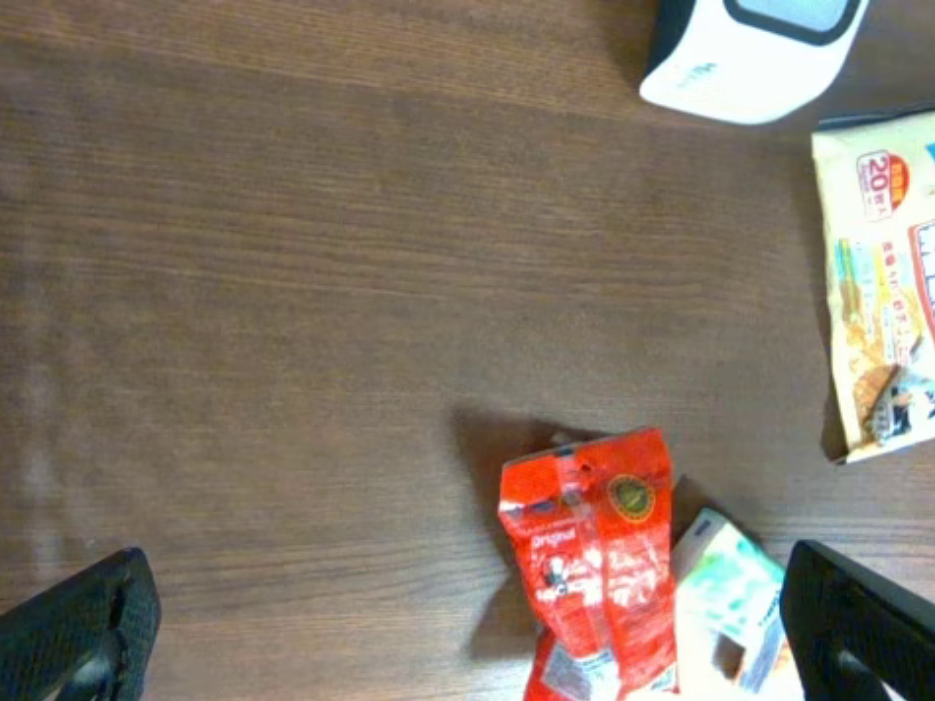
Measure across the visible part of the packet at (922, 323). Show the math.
True size ~ 21.0 cm
Opposite edges: (905, 114), (932, 438)
Size in the image = sqrt((932 - 905)**2 + (438 - 114)**2) = 325 px
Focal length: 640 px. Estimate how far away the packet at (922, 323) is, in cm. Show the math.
Depth = focal length * true size / size in the image = 640 * 21.0 / 325 = 41.4 cm
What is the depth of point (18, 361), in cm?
30.3
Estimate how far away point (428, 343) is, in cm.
34.8
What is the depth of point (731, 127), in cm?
37.7
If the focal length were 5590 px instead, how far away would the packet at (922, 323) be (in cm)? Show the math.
Depth = focal length * true size / size in the image = 5590 * 21.0 / 325 = 361.2 cm
